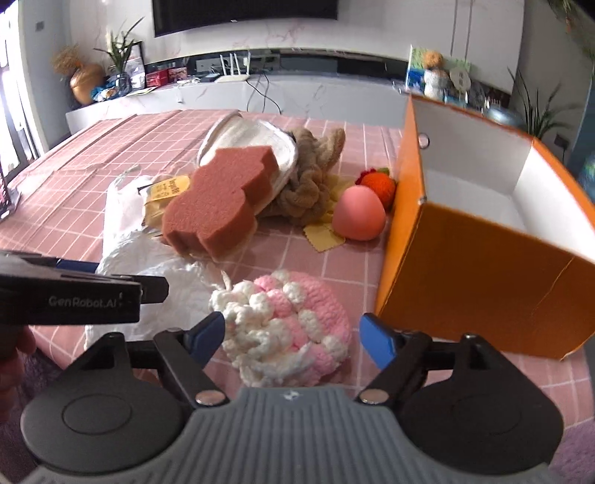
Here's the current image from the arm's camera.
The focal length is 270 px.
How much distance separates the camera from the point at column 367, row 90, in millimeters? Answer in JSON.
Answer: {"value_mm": 1273}
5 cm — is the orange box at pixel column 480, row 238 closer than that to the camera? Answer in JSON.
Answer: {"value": false}
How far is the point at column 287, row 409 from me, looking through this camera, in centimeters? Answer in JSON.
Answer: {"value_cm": 5.4}
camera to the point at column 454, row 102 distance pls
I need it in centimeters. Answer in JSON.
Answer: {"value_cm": 123.7}
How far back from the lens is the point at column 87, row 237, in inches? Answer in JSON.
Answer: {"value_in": 11.1}
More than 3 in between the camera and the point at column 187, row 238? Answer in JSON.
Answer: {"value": true}
